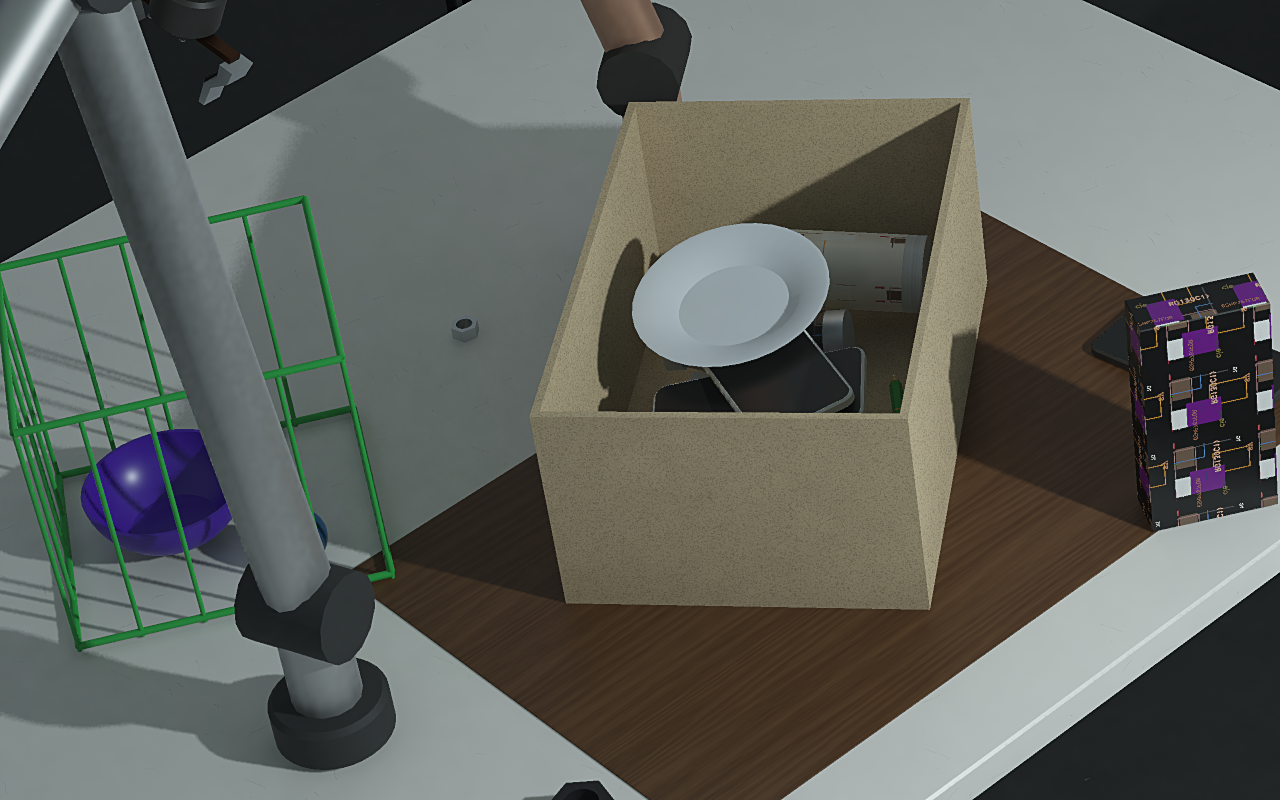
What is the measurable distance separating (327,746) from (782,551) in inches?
13.39

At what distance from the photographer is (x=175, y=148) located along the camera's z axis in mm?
2214

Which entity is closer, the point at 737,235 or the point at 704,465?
the point at 704,465

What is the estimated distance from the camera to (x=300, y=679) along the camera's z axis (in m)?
2.51

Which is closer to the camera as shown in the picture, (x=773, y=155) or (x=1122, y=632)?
(x=1122, y=632)

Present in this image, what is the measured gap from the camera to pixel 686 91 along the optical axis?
313.6 cm

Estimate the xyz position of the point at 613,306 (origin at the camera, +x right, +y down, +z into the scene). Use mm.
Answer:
(-20, -69, 2750)

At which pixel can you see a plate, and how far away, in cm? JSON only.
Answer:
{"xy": [730, 295], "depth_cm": 269.4}

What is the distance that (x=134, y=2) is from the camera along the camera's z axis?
9.638 ft

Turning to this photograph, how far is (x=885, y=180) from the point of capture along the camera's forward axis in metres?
2.82

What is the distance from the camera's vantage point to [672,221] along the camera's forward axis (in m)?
2.88

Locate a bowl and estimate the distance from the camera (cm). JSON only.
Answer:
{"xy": [148, 496], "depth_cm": 278.4}

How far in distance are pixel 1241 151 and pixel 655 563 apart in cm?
66.9

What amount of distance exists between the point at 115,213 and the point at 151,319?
0.16 m

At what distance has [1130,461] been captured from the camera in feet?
8.78

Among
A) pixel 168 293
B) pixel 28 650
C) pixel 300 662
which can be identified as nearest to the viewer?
pixel 168 293

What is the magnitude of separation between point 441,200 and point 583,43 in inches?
9.59

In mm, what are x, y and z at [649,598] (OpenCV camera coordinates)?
(7, 140, 2620)

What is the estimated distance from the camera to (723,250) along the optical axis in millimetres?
2720
